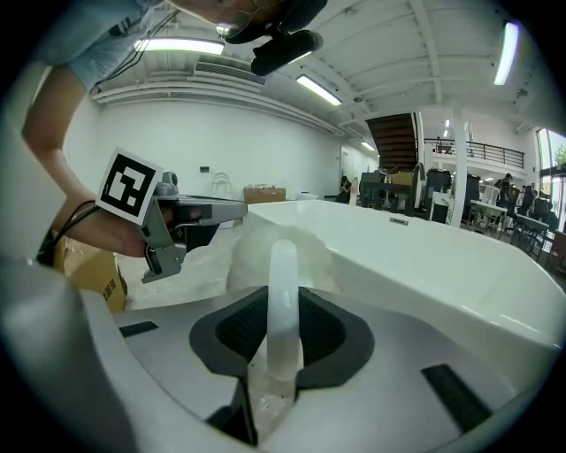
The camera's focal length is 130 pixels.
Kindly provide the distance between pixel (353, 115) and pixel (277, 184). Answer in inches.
116.5 in.
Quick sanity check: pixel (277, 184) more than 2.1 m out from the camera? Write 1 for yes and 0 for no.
1
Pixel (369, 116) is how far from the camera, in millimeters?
2554 mm.
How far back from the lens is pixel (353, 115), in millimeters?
2920 mm.
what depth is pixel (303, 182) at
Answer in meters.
3.747 m.
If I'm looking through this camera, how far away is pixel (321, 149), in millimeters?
3869 mm.
